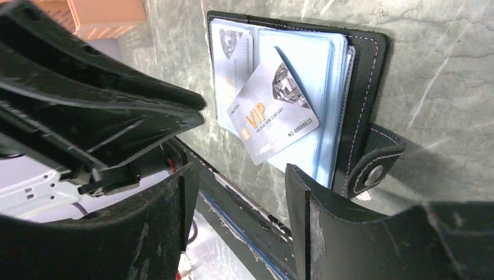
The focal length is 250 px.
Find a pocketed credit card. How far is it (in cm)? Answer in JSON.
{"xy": [273, 118], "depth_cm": 17.0}
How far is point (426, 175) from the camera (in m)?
0.111
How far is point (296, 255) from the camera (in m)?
0.115
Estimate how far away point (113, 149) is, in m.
0.184
